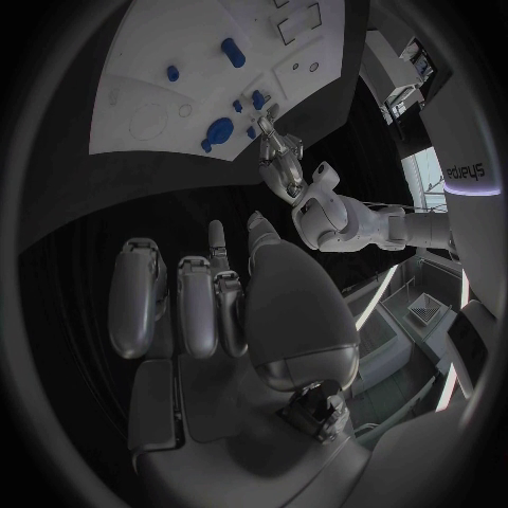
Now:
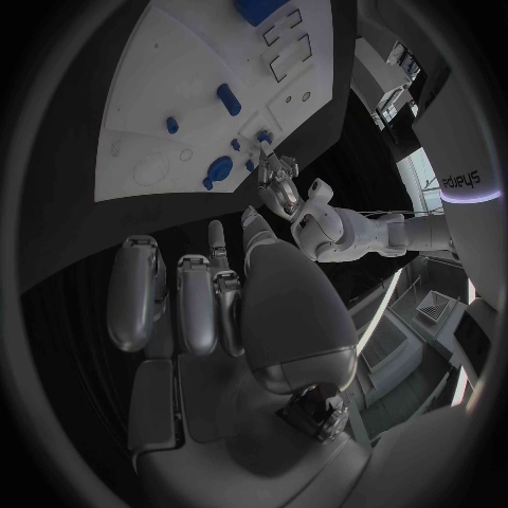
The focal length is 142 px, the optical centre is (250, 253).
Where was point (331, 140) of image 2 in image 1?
[337, 122]
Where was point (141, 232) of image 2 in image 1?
[135, 193]
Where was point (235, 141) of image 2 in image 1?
[237, 102]
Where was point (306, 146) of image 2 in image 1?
[311, 123]
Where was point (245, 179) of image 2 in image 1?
[245, 148]
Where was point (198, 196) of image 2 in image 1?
[195, 159]
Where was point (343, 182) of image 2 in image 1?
[346, 170]
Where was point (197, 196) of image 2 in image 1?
[194, 159]
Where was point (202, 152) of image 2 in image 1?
[202, 110]
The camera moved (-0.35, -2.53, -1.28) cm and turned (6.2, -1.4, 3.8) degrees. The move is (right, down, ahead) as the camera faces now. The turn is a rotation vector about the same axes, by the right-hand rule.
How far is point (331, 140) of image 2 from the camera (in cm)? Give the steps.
Match in image 1: (337, 122)
Lens distortion: too large to triangulate
Depth by eye ≈ 52.6 cm
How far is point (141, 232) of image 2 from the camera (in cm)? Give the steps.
Match in image 1: (135, 193)
Lens distortion: too large to triangulate
Depth by eye ≈ 30.3 cm
